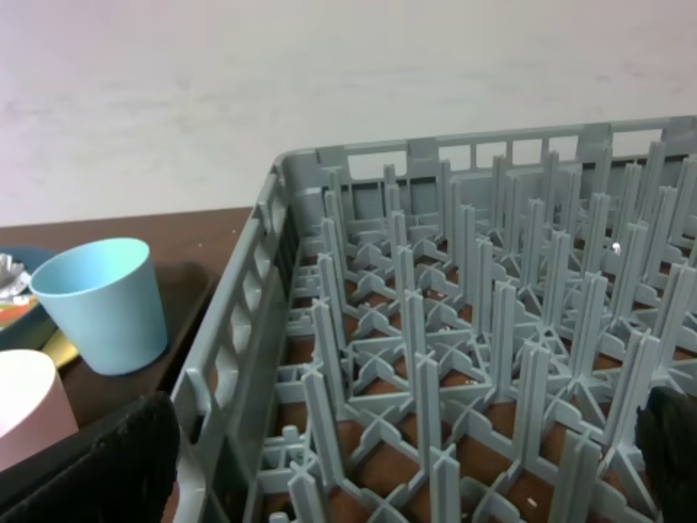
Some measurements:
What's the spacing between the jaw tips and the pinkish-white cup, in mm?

268 millimeters

